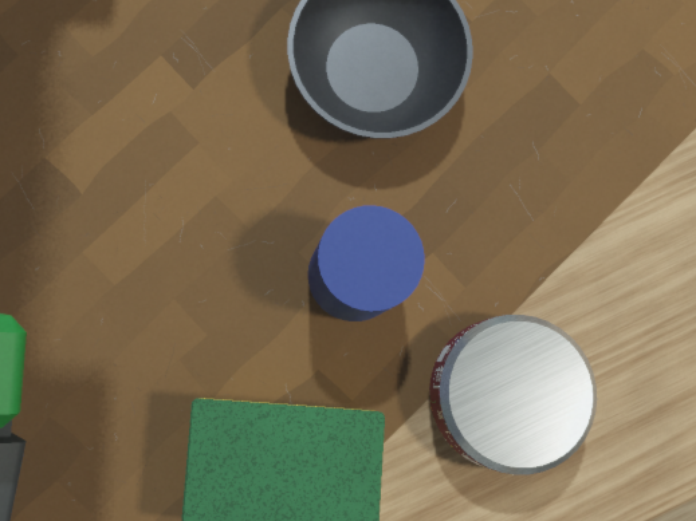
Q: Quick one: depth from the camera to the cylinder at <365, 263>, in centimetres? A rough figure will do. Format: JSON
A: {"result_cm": 45}
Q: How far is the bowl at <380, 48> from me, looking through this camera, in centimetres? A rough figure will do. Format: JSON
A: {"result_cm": 53}
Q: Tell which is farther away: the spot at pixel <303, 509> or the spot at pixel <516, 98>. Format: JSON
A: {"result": "spot at pixel <516, 98>"}
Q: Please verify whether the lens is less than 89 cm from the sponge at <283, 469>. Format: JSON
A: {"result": true}
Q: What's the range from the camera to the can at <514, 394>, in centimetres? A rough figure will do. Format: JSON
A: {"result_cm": 48}
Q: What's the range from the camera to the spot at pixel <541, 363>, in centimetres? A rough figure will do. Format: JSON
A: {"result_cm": 48}
